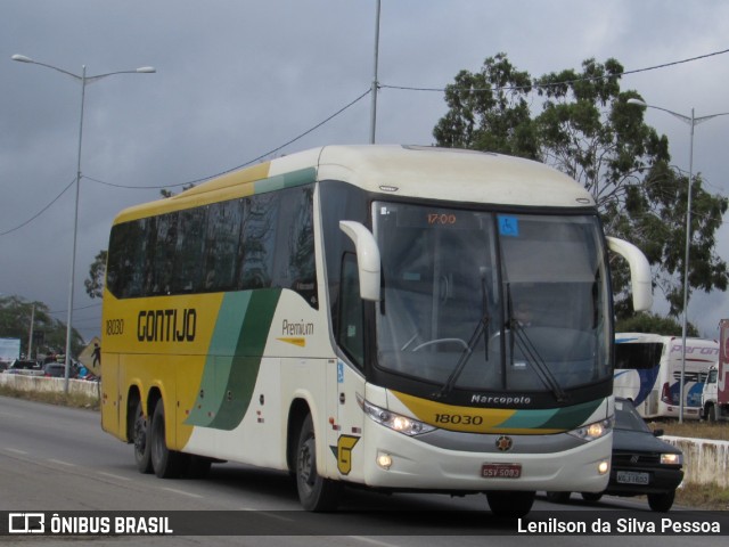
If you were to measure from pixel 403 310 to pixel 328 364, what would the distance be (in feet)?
4.42

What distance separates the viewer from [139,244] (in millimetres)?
22016

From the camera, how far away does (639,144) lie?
58.0 m

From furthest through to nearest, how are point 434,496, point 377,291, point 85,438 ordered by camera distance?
1. point 85,438
2. point 434,496
3. point 377,291

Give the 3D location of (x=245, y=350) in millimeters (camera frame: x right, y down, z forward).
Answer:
(-1440, 930, 17016)

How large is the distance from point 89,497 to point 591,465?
5.68 m

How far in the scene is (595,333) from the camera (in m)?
13.9

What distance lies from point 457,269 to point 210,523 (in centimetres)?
342

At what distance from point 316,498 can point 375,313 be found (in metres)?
2.40

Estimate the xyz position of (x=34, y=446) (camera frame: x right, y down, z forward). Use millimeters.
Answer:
(-5888, 3081, 25109)

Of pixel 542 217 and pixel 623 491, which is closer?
pixel 542 217

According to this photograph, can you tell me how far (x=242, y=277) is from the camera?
1731 cm

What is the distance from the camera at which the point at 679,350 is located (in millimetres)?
53719

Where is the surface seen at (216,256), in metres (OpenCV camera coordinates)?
(-1.92, -0.22, 18.34)

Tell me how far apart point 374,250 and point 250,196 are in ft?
15.7

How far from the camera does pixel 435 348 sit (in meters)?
13.3

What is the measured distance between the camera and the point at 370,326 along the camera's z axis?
13.4 metres

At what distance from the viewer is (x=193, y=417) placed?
1880cm

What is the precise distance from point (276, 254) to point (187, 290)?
11.4 feet

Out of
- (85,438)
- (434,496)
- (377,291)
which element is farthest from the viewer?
(85,438)

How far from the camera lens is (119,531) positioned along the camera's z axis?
504 inches

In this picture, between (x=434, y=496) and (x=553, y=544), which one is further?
(x=434, y=496)

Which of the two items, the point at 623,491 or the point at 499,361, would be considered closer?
the point at 499,361
